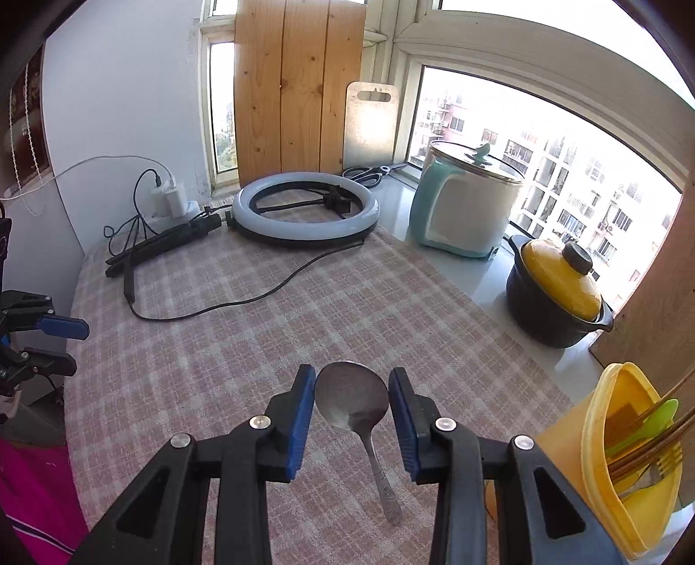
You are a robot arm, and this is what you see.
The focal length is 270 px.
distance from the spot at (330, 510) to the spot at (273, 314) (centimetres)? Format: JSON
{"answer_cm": 21.0}
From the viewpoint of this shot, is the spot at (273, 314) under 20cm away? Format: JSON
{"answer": false}
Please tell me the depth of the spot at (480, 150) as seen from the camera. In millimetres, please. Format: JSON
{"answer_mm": 353}
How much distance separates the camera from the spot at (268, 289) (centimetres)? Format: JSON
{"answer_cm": 31.9}
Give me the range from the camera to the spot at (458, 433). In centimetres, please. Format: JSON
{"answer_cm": 6.8}
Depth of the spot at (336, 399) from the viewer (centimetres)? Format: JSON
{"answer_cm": 10.8}
